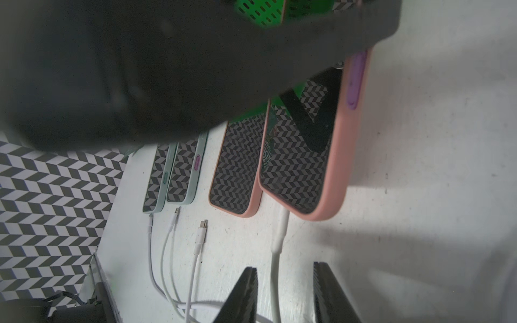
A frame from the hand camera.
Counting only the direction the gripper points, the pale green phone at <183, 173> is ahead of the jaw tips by 15 centimeters.
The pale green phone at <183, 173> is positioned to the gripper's left.
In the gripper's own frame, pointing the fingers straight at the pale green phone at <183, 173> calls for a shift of 12 centimeters to the left and 3 centimeters down.
